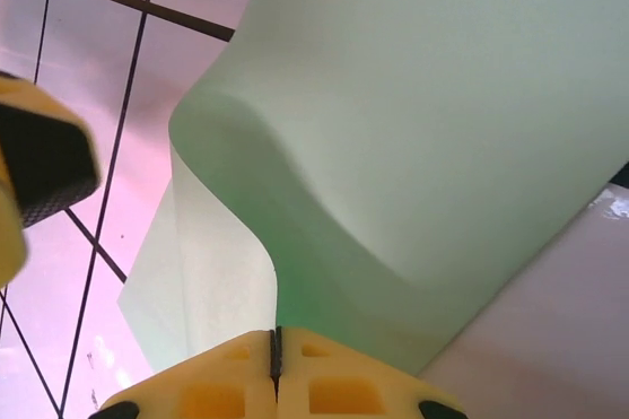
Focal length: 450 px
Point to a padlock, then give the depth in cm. Not found.
